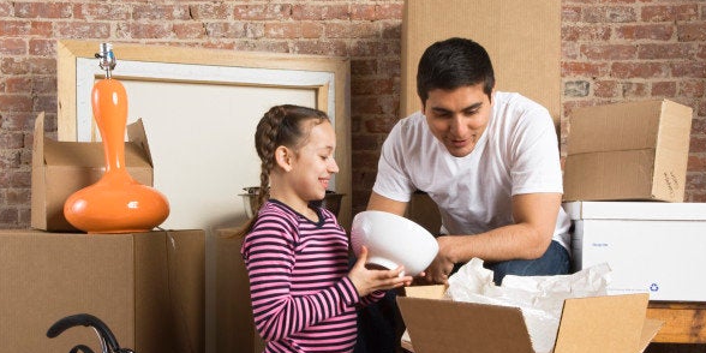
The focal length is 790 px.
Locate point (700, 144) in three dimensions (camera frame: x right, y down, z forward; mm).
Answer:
(1182, -108, 2695)

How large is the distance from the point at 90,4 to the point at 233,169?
2.47ft

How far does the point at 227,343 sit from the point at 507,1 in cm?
133

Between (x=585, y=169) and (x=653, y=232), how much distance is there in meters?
0.28

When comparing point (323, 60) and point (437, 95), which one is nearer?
point (437, 95)

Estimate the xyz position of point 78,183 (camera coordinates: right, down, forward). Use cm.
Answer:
(-68, 2, 194)

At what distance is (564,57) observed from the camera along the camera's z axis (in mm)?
2722

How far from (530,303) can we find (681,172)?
0.95 metres

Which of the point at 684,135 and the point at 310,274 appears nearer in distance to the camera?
the point at 310,274

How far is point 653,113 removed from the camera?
2.02m

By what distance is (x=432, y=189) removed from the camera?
204 centimetres

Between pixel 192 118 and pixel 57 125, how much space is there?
0.47 m

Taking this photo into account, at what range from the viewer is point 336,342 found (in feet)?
5.25

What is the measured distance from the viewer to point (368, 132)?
2738 mm

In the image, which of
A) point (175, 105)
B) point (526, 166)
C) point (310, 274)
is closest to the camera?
point (310, 274)

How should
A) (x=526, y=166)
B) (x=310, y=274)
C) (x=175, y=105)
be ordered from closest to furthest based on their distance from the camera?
(x=310, y=274) < (x=526, y=166) < (x=175, y=105)

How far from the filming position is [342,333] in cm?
161

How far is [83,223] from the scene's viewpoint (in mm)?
1793

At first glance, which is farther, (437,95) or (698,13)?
(698,13)

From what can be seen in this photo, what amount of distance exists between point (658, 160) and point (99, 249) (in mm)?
1370

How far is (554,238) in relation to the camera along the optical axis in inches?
78.5

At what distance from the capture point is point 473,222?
2.07m

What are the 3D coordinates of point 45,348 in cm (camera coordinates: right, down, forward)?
(-69, 38, 175)
